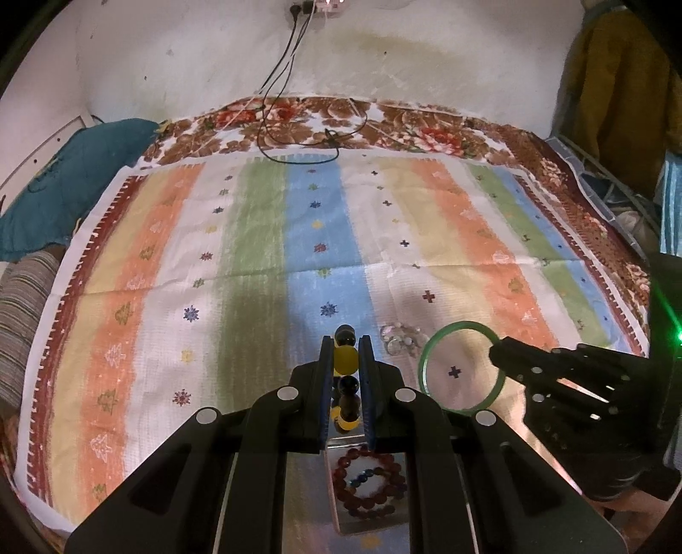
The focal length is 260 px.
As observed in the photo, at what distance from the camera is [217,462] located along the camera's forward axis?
0.052 m

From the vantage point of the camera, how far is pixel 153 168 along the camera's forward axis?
0.552 meters

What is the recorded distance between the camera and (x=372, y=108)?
746 mm

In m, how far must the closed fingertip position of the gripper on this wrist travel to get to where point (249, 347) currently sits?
0.209

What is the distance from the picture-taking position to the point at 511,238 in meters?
0.492

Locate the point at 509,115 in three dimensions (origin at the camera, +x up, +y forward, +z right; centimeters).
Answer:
(74.0, 82.1, 73.1)

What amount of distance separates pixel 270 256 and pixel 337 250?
4.13 inches

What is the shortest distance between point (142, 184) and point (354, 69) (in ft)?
2.513

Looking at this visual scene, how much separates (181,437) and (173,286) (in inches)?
14.10

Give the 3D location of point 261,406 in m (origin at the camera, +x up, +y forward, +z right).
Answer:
(-0.037, 0.069, -0.025)

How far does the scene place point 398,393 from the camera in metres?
0.077

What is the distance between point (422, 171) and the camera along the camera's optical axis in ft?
2.011

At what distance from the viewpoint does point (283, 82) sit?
2.271 feet

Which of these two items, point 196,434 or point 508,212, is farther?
point 508,212

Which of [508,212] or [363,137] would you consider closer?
[508,212]

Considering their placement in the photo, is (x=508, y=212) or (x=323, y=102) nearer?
(x=508, y=212)

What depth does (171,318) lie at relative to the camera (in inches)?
11.86

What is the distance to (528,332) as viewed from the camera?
345mm

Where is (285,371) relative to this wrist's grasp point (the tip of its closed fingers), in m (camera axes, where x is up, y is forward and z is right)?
(-0.069, 0.155, -0.069)

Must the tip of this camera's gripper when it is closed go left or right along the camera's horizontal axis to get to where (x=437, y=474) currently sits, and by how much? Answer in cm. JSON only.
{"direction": "right", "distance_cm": 2.1}

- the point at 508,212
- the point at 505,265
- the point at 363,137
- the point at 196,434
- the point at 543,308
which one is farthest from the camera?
the point at 363,137

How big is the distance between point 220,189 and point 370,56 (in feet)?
2.274

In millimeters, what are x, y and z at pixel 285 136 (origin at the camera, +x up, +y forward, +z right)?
(425, 669, -175)

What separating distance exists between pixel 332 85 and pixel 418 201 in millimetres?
592

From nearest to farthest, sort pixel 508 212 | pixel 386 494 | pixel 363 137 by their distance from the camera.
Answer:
pixel 386 494 < pixel 508 212 < pixel 363 137

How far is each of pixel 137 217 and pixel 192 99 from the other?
567mm

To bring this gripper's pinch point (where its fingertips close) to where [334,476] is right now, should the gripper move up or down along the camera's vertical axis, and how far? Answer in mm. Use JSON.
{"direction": "down", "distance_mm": 164}
